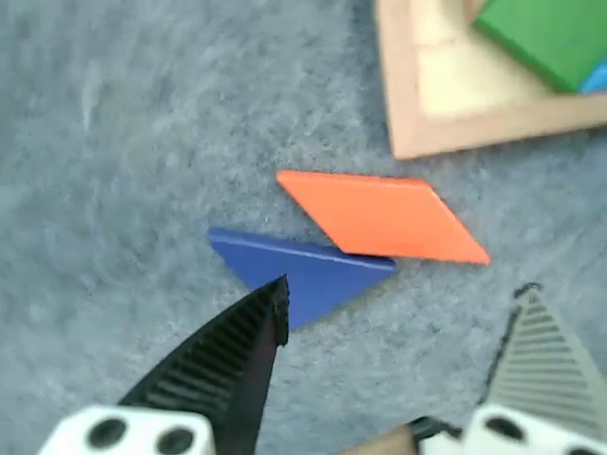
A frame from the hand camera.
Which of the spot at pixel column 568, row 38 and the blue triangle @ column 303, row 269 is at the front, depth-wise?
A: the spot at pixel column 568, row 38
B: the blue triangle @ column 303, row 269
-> A: the spot at pixel column 568, row 38
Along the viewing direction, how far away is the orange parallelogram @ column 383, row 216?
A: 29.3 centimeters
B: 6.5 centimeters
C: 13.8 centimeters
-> C: 13.8 centimeters
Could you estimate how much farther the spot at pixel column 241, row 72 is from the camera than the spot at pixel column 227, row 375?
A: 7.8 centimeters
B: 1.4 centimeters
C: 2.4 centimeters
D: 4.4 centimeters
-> D: 4.4 centimeters
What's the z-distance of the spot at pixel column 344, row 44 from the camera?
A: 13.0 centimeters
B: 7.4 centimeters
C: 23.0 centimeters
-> A: 13.0 centimeters
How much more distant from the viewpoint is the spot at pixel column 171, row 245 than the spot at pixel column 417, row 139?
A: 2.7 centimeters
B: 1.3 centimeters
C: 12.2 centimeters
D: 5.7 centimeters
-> A: 2.7 centimeters
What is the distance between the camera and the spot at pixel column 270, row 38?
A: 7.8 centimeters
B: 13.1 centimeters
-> B: 13.1 centimeters
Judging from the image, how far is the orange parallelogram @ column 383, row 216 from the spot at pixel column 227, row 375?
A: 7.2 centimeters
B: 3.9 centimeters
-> A: 7.2 centimeters
